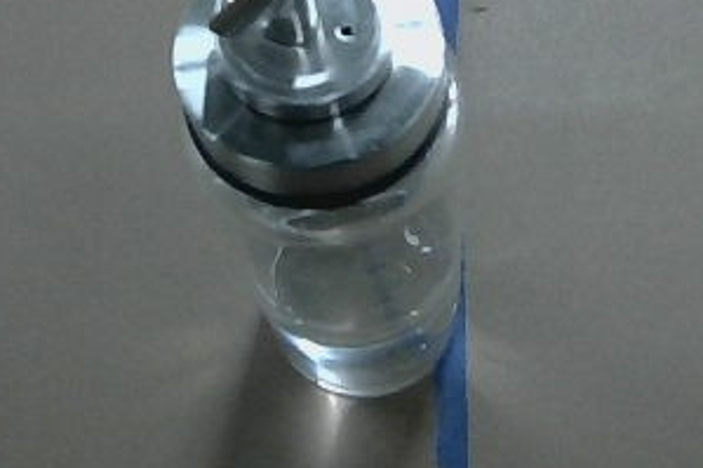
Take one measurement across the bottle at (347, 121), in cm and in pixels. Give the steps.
Actual span ≈ 5.2 cm
Edge pixels: (195, 157), (456, 96)
Span in pixels = √((456 - 195)² + (157 - 96)²) = 268 px
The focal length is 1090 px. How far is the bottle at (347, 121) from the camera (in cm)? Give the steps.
Distance from the camera = focal length · actual span / span in pixels = 1090 · 5.2 / 268 = 21.1 cm
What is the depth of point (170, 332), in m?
0.348
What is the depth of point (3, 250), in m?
0.365
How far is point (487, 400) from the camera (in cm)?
33.1
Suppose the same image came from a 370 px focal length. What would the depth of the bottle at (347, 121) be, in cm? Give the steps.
Distance from the camera = focal length · actual span / span in pixels = 370 · 5.2 / 268 = 7.2 cm
